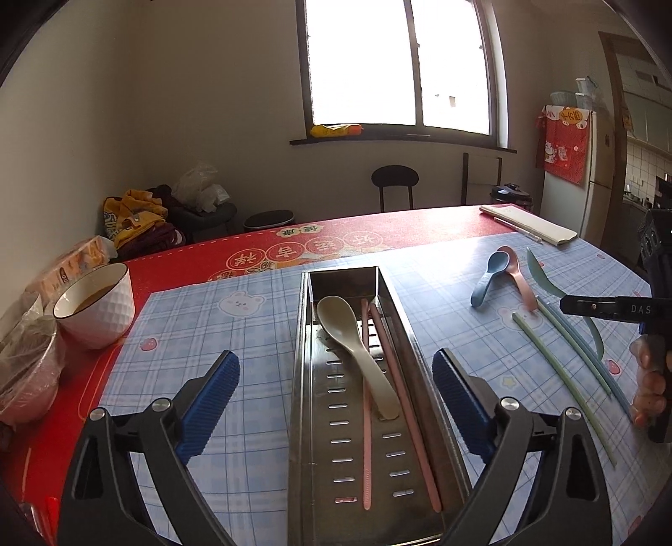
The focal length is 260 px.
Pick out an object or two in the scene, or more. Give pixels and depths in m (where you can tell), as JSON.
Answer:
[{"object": "black chair", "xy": [395, 181], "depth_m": 1.222}, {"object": "steel utensil tray", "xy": [313, 420], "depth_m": 0.178}, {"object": "white bowl", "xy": [99, 307]}, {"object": "beige spoon", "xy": [349, 336], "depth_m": 0.242}]

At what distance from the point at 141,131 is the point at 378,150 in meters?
1.228

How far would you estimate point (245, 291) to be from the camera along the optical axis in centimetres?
34.8

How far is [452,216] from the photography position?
1.892 ft

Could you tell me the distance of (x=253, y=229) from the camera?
3.365 feet

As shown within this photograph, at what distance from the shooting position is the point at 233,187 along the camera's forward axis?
111.9cm

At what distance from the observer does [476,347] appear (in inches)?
8.94

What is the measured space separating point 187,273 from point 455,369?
1.477ft

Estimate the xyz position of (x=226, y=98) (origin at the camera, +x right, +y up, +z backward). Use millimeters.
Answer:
(-502, 840, -911)

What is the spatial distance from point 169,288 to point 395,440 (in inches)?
15.69

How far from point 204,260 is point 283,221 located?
641mm

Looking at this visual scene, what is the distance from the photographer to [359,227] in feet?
1.774

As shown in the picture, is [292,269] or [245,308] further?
[292,269]

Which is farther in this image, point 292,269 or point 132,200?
point 132,200

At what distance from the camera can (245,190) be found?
1141 mm

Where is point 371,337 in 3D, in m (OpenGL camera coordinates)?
(0.038, -0.059, -0.257)

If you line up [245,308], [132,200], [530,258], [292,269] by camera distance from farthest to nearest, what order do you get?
[132,200]
[292,269]
[245,308]
[530,258]

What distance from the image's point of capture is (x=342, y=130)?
3.632ft
